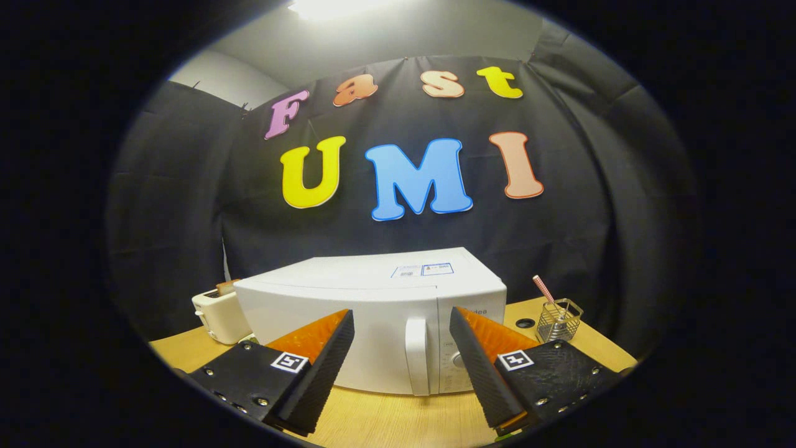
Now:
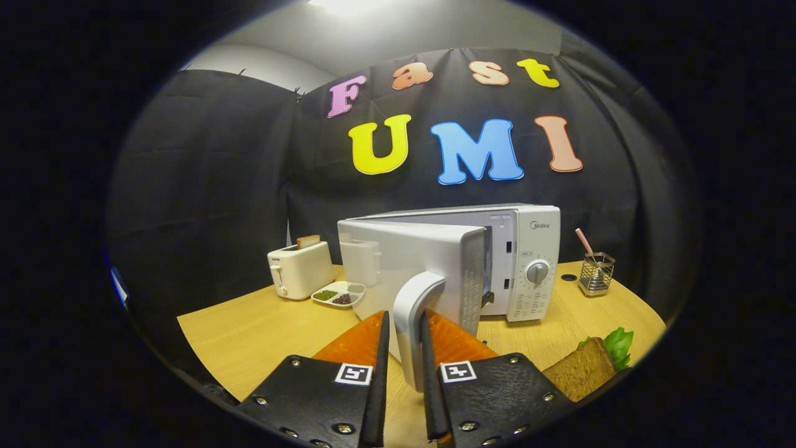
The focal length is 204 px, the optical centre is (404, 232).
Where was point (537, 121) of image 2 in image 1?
[492, 138]
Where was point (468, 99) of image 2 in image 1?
[413, 115]
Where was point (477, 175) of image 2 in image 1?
[417, 209]
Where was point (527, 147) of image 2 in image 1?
[478, 171]
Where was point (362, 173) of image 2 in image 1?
[292, 207]
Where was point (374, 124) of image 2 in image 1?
[307, 148]
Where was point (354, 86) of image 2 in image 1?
[296, 102]
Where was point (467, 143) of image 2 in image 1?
[406, 170]
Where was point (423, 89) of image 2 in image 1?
[364, 106]
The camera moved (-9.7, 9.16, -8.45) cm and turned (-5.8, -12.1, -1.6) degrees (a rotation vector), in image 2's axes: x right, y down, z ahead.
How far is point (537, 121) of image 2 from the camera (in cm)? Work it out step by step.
Same point in image 1: (492, 138)
Lens distortion: too large to triangulate
Estimated depth ≈ 56.5 cm
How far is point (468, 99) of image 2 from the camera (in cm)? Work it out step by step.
Same point in image 1: (413, 115)
Lens distortion: too large to triangulate
Estimated depth ≈ 65.8 cm
